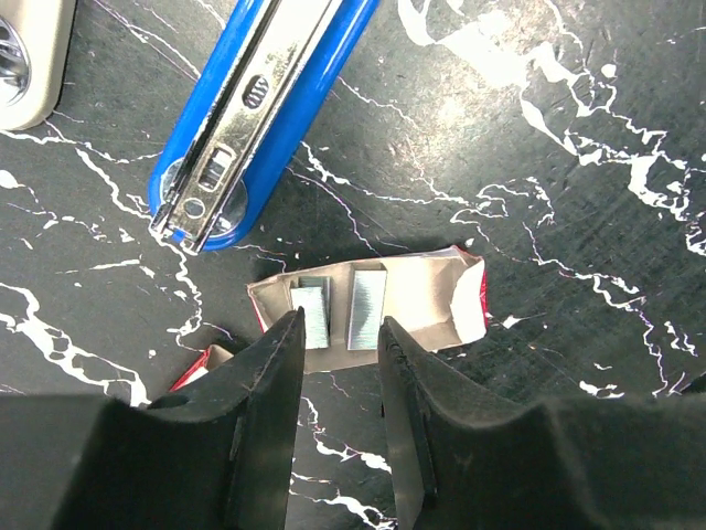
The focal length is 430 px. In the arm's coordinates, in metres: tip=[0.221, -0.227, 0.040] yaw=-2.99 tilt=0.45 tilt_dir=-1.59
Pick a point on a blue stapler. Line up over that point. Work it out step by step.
Blue stapler: at (282, 50)
Where the gripper would land: (336, 298)
Error right in the image ≈ -0.014 m
Error up in the image ≈ 0.084 m
Image right, in the arm's axes = (cos(yaw), sin(yaw)) = (cos(-2.99), sin(-2.99)) = (-0.989, -0.151)
Image up, in the arm's axes = (-sin(yaw), cos(yaw)) = (0.151, -0.989)
Move = error right × image right + error up × image up = -0.014 × (-0.989, -0.151) + 0.084 × (0.151, -0.989) = (0.027, -0.081) m
Goal = tip + move = (0.221, -0.227) + (0.027, -0.081) = (0.248, -0.308) m
Distance to move = √(0.027² + (-0.081)²) = 0.085 m
Lined up before the move (within 0.02 m)? 0.085 ≥ 0.02, so no
